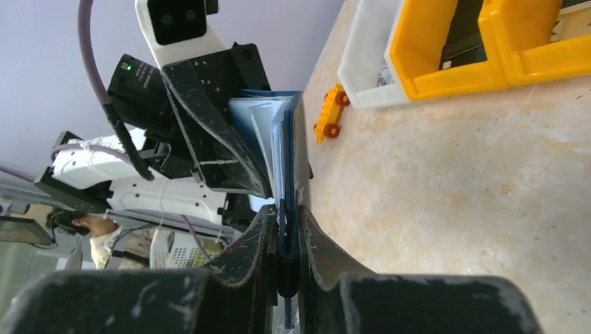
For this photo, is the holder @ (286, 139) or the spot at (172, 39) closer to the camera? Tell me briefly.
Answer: the holder @ (286, 139)
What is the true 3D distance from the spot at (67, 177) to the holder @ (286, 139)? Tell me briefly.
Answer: 0.467 m or so.
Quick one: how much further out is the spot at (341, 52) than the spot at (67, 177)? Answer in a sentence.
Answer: That's about 0.215 m.
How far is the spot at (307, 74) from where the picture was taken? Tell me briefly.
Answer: Depth: 0.824 m.
